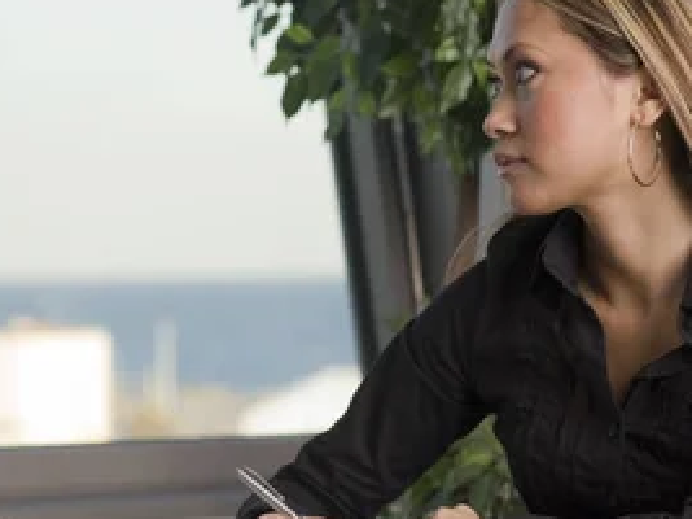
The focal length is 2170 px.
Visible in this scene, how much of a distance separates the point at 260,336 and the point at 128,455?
506 mm

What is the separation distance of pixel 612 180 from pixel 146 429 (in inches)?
89.7

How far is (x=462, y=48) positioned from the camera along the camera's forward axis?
3.74m

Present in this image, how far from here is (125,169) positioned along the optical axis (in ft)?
14.9

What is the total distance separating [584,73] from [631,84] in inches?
2.1

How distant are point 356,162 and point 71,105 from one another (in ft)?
2.35

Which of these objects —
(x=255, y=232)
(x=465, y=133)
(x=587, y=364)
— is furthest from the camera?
(x=255, y=232)

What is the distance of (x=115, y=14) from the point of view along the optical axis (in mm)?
4510

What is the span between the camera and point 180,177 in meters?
4.61

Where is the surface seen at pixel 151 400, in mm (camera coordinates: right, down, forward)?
(-410, 299, 4579)

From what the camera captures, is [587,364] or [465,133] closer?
[587,364]

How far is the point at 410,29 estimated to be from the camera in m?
3.86

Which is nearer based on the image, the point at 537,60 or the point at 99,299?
the point at 537,60

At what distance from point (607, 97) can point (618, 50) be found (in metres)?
0.05

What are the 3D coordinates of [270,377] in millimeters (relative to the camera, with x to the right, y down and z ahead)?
(-165, 260, 4786)

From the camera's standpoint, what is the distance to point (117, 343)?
15.0ft

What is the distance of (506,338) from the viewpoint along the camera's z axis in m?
2.51

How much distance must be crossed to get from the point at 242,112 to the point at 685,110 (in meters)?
2.38

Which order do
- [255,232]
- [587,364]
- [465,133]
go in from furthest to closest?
[255,232]
[465,133]
[587,364]

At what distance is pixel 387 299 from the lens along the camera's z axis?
4816 mm

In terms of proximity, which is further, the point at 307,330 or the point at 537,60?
the point at 307,330

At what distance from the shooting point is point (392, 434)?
8.44 ft

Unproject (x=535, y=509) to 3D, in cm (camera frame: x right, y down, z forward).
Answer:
(21, 28, 245)
